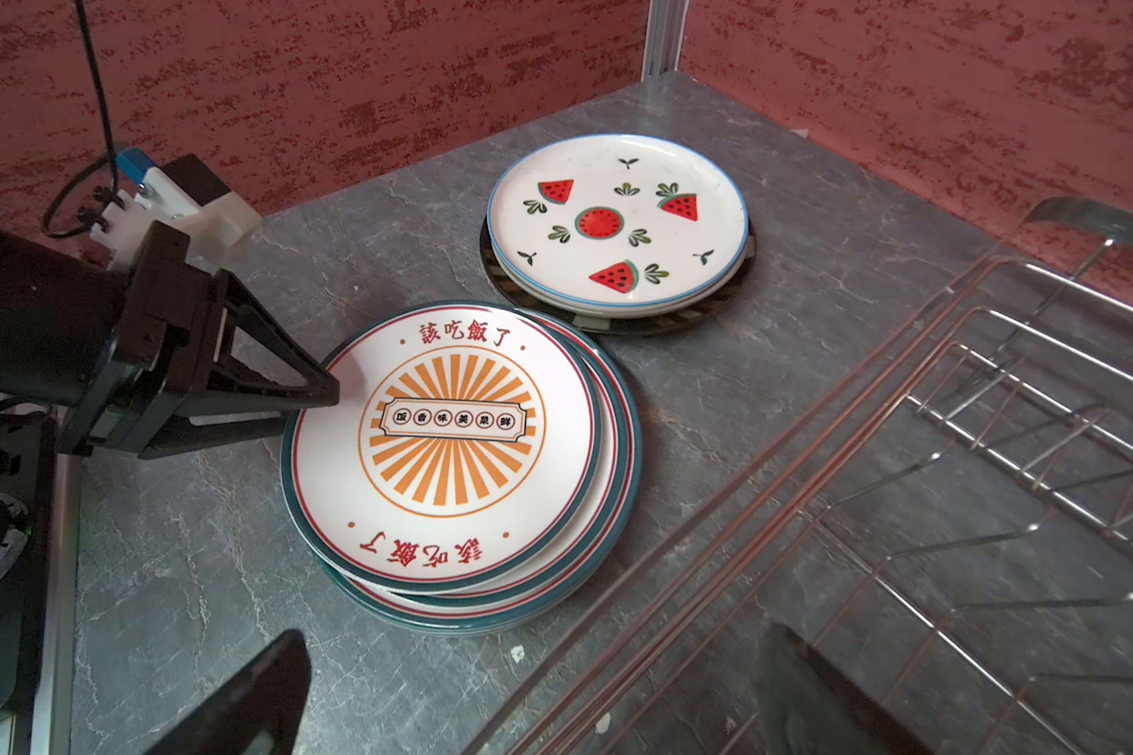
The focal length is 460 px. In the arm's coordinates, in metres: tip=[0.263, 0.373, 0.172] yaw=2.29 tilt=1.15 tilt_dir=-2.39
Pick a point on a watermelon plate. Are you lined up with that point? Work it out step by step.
Watermelon plate: pixel (616, 219)
Where the gripper would land if lowered vertically: (545, 732)
Gap right in the picture ≈ 0.073 m
Gap up in the picture ≈ 0.327 m
Picture right, in the arm's axes = (cos(yaw), sin(yaw)) = (cos(2.29), sin(2.29)) = (-0.659, 0.752)
Picture up, in the arm's axes = (-sin(yaw), cos(yaw)) = (-0.752, -0.659)
Move = gap right × picture right + gap up × picture up = 0.073 × (-0.659, 0.752) + 0.327 × (-0.752, -0.659) = (-0.294, -0.161) m
Goal = tip + move = (0.263, 0.373) + (-0.294, -0.161) = (-0.031, 0.212) m
Distance to move = √((-0.294)² + (-0.161)²) = 0.335 m
Lined up (within 0.02 m)? 0.335 ≥ 0.02, so no
